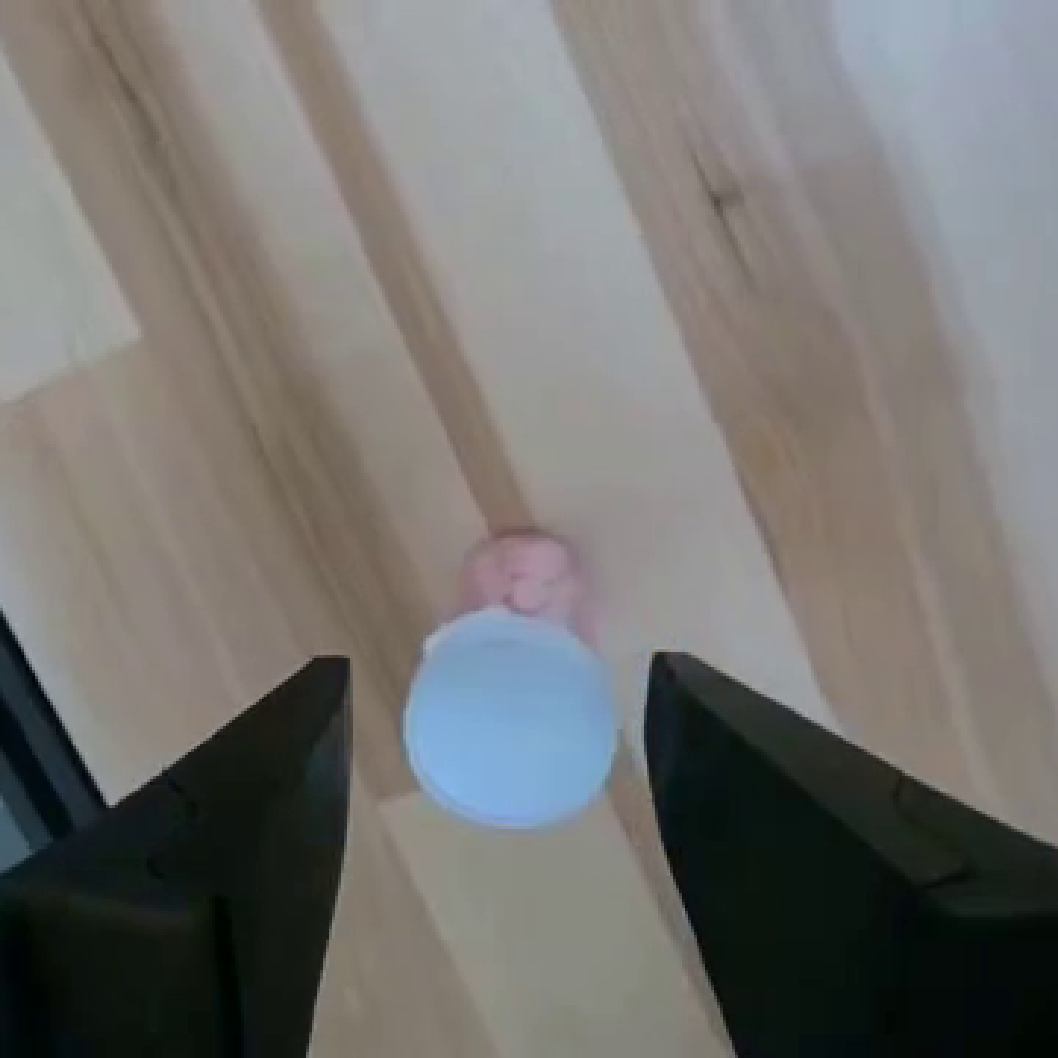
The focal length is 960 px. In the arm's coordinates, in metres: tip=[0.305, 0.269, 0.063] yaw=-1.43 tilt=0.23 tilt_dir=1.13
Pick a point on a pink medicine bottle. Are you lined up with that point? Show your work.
Pink medicine bottle: at (509, 724)
Where the gripper would land: (505, 691)
Error right in the picture ≈ 0.000 m
Error up in the picture ≈ -0.004 m
Picture right, in the arm's axes = (cos(yaw), sin(yaw)) = (cos(-1.43), sin(-1.43)) = (0.140, -0.990)
Picture up, in the arm's axes = (-sin(yaw), cos(yaw)) = (0.990, 0.140)
Move = error right * picture right + error up * picture up = 0.000 * (0.140, -0.990) + (-0.004) * (0.990, 0.140) = (-0.004, -0.001) m
Goal = tip + move = (0.305, 0.269) + (-0.004, -0.001) = (0.301, 0.268) m
Length of the move = sqrt((-0.004)^2 + (-0.001)^2) = 0.004 m
Lined up (within 0.02 m)? 0.004 < 0.02, so yes
